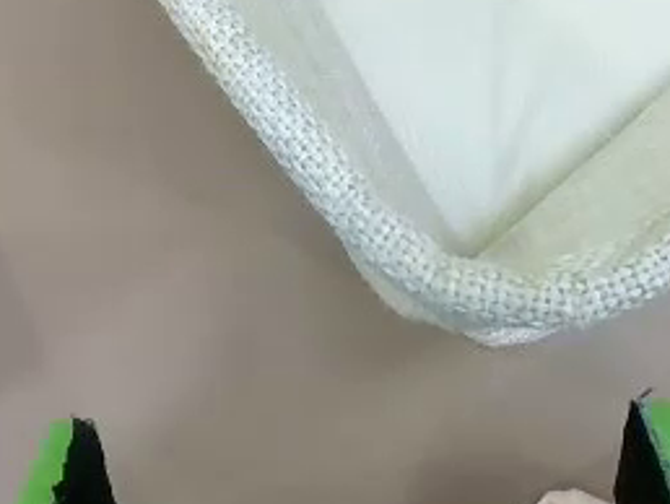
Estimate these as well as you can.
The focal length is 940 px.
**How far is the surface at (x=390, y=479) from me, looking through this camera? Measure in m. Leave out the unit.**
0.244

**Depth to the surface at (x=611, y=450), please. Measure in m. Leave out the unit.**
0.237

**How far does the camera sit from the surface at (x=299, y=55)? Measure in m. Leave out the unit.**
0.130

**camera distance: the surface at (x=663, y=479) less than the surface at (x=9, y=492)? Answer yes or no.**
Yes.

**Is the camera more than 0.3 metres away from the surface at (x=614, y=138)? Answer yes or no.**
No.

**Camera-to-surface at (x=632, y=89) range? Measure in m. Leave out the unit.**
0.233

